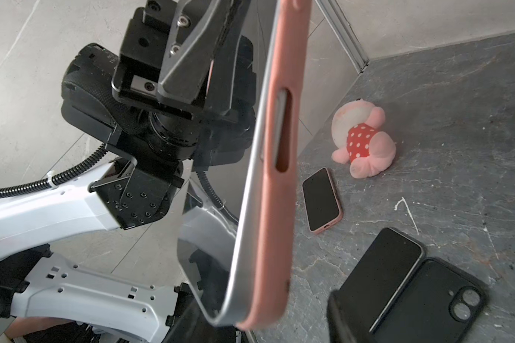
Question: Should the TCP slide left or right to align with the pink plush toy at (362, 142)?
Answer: right

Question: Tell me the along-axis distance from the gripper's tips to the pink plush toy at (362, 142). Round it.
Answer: 14 inches

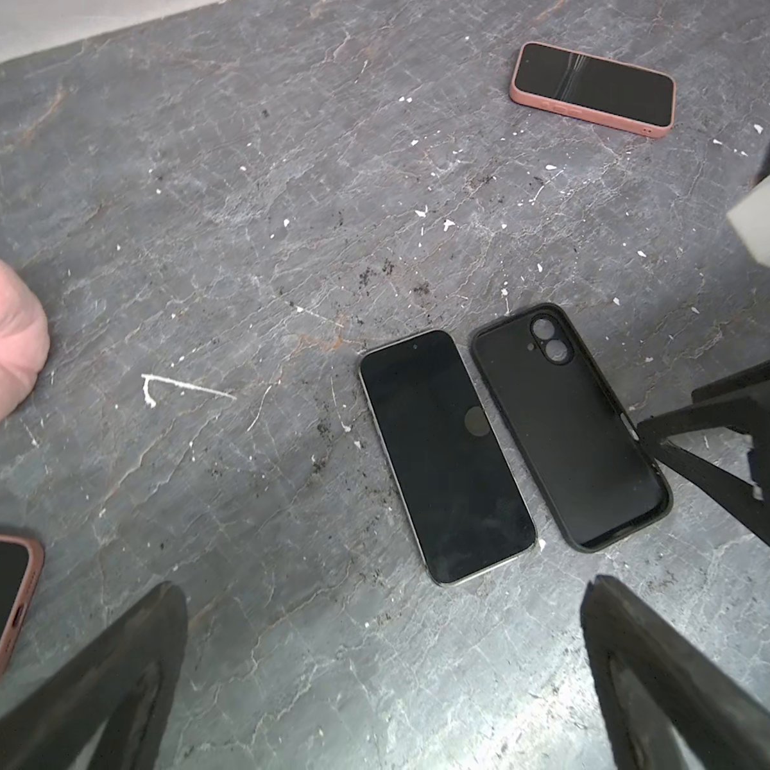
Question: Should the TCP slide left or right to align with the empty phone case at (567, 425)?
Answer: right

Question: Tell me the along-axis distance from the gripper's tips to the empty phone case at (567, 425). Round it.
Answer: 7 inches

